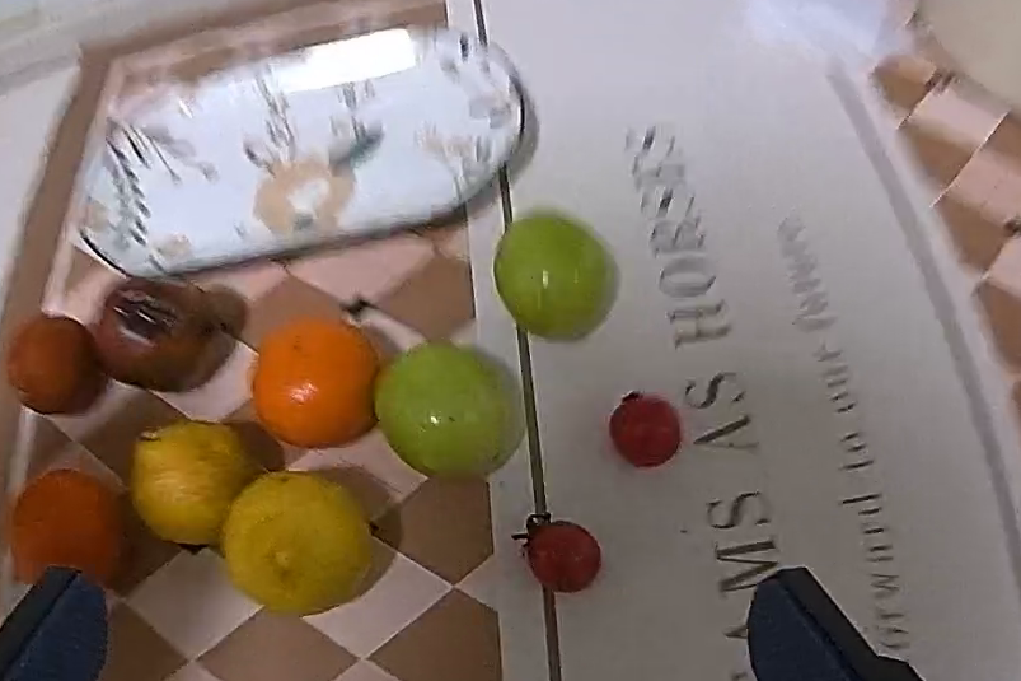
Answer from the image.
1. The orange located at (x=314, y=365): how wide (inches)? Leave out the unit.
2.2
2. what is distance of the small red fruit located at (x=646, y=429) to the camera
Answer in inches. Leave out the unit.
12.9
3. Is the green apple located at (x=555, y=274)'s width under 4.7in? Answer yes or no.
Yes.
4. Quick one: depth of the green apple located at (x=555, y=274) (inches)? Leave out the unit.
13.8
